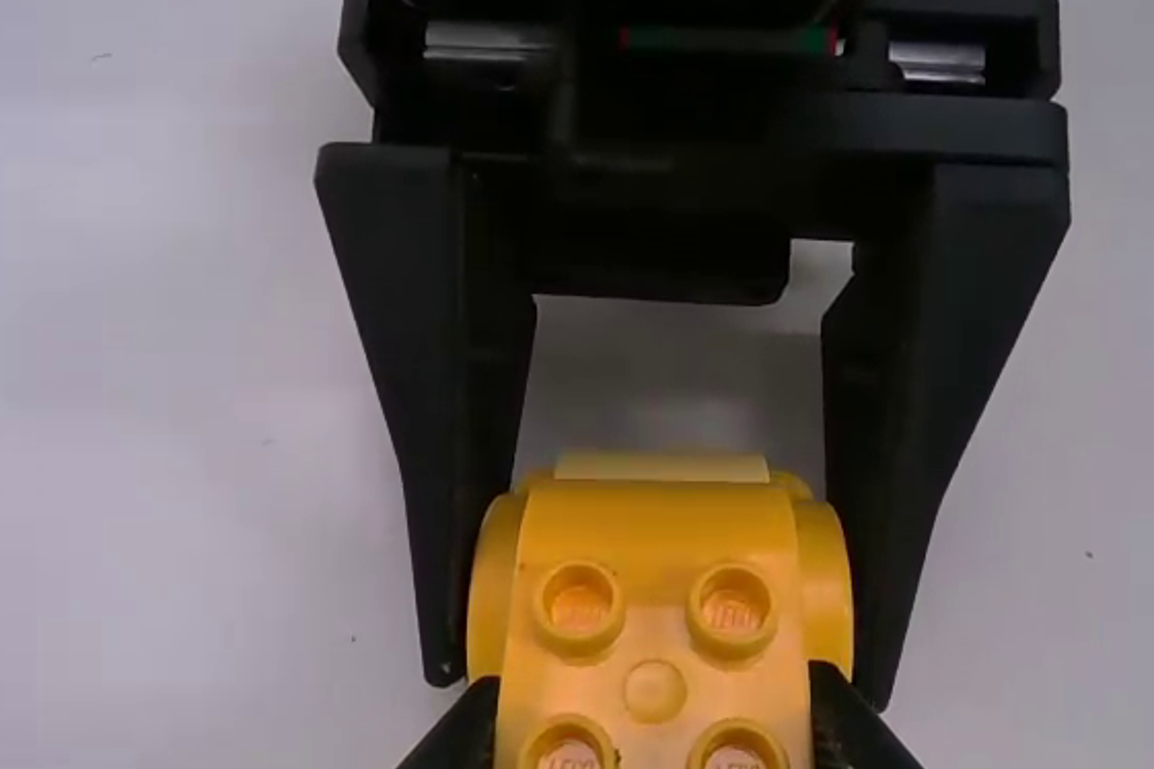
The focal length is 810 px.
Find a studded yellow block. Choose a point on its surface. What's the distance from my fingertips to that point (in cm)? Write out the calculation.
Where the fingertips would meet: at (651, 718), depth: about 9.5 cm
Studded yellow block: at (659, 595), depth: about 8.8 cm
Forward = object depth - fingertip depth = 8.8 - 9.5 = -0.7 cm
Right of the fingertips: about 0.1 cm
Down from the fingertips: about -1.6 cm
Distance = sqrt(forward^2 + right^2 + down^2) = sqrt((-0.7)^2 + 0.1^2 + (-1.6)^2) = 1.7 cm
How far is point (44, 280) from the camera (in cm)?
18.1
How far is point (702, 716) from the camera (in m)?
0.081
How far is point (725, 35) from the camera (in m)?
0.103
